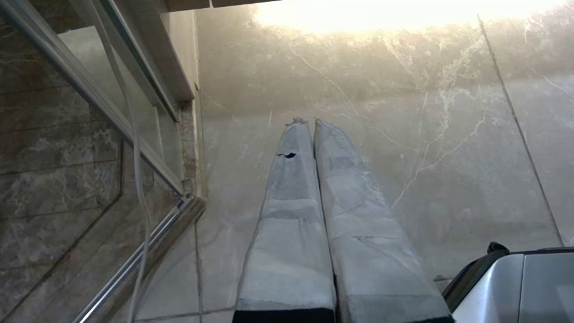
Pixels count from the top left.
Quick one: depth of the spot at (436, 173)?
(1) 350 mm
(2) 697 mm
2
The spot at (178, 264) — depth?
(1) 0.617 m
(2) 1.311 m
1
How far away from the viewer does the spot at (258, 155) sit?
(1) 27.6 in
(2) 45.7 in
1
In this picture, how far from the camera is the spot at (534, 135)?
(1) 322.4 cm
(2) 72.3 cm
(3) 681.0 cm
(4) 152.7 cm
2
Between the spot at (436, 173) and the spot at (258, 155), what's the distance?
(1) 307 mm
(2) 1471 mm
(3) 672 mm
1
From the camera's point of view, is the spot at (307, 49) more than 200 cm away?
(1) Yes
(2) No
2
